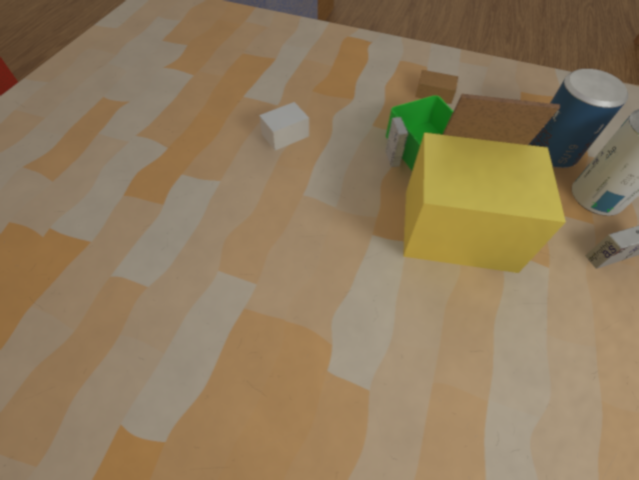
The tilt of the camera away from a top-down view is 34°.
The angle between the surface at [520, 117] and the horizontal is 76°.
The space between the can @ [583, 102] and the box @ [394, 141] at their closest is 19.3 cm.
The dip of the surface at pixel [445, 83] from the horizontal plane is 2°.
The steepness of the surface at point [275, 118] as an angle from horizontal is 0°.
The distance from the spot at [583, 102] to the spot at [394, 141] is 22.4 cm.
